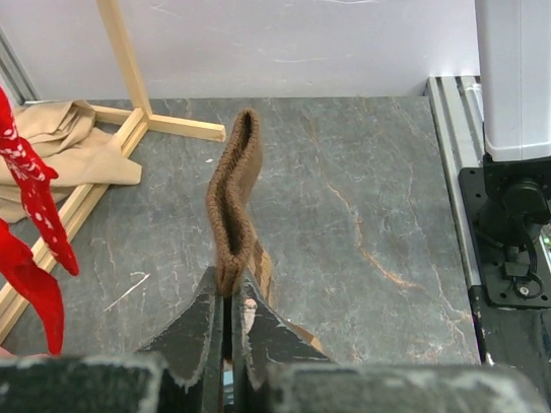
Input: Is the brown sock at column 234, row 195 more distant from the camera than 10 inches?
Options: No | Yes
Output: No
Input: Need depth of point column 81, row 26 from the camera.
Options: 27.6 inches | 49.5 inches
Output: 27.6 inches
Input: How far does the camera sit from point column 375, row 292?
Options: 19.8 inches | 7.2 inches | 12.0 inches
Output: 19.8 inches
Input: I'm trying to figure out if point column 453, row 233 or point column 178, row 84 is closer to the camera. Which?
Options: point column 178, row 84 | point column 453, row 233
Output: point column 453, row 233
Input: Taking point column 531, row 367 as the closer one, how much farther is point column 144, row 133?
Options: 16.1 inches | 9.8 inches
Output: 9.8 inches
